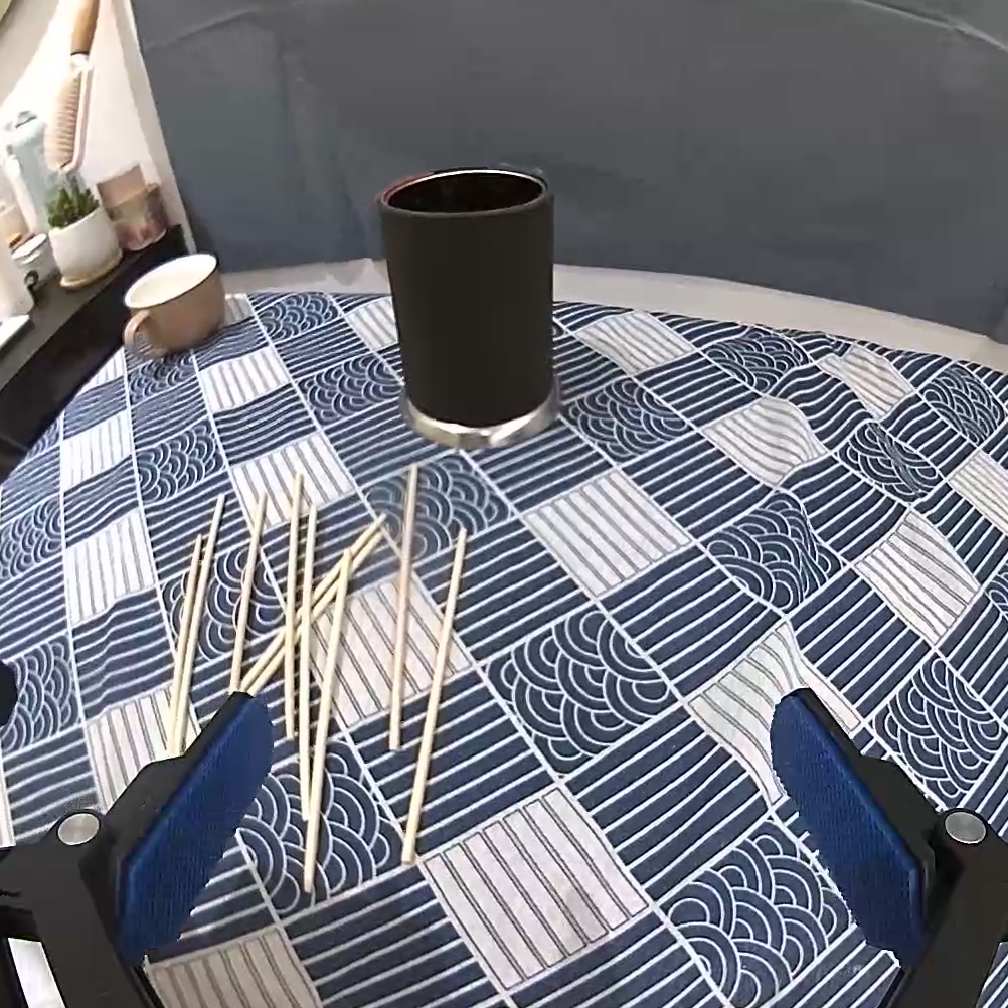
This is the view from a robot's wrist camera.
If the potted plant and the black cup are sorted by x with reverse=True, which ends up last, the black cup or the potted plant?
(1) the black cup
(2) the potted plant
2
If the tan mug were turned to face toward the black cup, which way would it face in the image, left or right?
(1) left
(2) right
2
If the black cup is ranked as less distant from the camera than the potted plant, is that ranking correct or wrong?
(1) correct
(2) wrong
1
To drag the potted plant away from the centre of the photo, which way should it be pulled, left or right?
(1) left
(2) right
1
Where would the tan mug land, bottom or top, once the image is given a quarter-turn clockwise?
(1) bottom
(2) top
2
